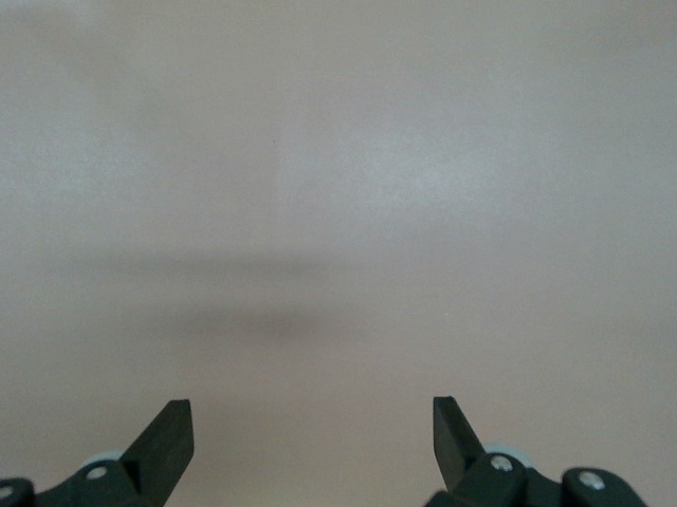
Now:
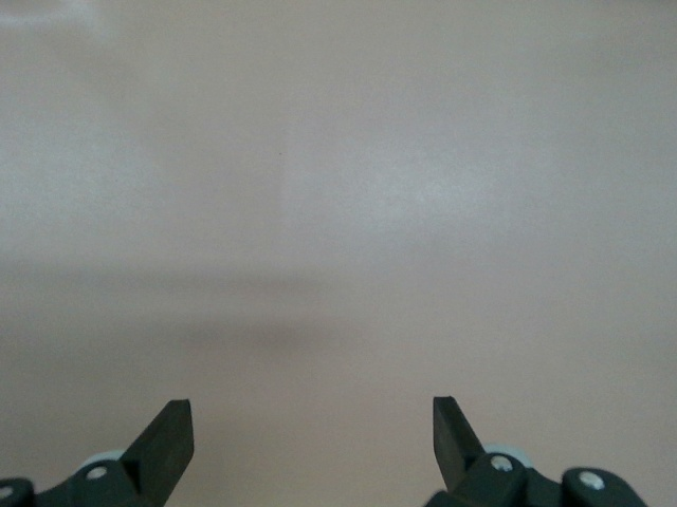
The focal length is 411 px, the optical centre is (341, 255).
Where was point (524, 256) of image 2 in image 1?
[525, 244]
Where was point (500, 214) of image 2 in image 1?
[502, 201]
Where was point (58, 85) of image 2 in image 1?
[42, 71]
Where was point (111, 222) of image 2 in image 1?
[102, 213]
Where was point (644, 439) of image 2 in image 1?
[646, 428]
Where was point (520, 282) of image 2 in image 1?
[522, 271]
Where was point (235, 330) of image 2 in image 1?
[231, 322]
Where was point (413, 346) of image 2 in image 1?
[412, 337]
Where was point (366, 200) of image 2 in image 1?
[363, 188]
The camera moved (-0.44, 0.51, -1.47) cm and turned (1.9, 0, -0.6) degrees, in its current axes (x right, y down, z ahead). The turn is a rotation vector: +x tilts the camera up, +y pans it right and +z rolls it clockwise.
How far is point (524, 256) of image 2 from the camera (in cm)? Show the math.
In image 1: (525, 244)
Lens distortion: small
With the camera's turn undone = (525, 244) rotated by (-1.9, 0, 0.6) degrees = (525, 260)
Parallax in y = 260 - 256 = 4 px, too small to triangulate
Depth by eye ~ 60.1 cm
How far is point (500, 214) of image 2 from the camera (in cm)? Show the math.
In image 1: (502, 201)
Lens distortion: small
With the camera's turn undone = (502, 201) rotated by (-1.9, 0, 0.6) degrees = (502, 216)
Parallax in x = 502 - 500 = 2 px, too small to triangulate
Depth by eye ~ 59.7 cm
